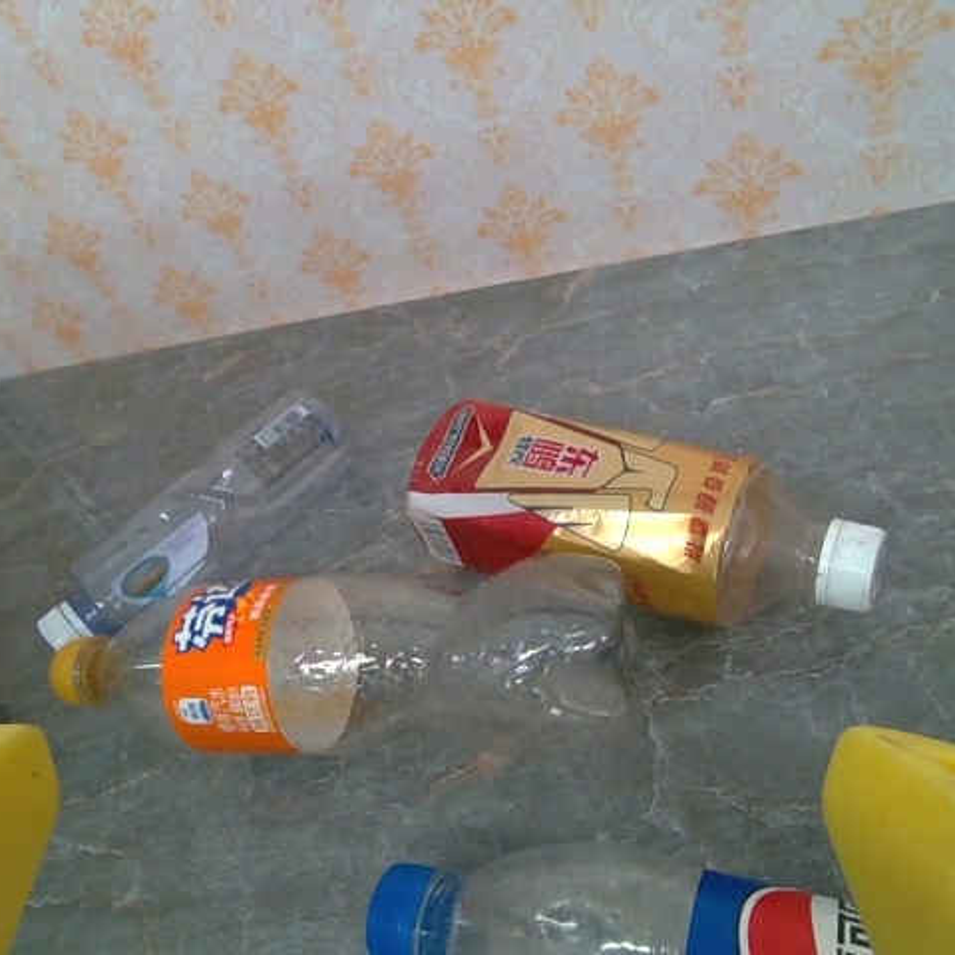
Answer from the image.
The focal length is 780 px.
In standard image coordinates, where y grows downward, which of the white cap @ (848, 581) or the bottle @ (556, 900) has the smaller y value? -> the white cap
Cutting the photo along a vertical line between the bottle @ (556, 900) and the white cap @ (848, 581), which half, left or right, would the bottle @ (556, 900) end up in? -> left
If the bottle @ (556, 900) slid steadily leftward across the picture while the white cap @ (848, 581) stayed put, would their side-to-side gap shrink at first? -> no
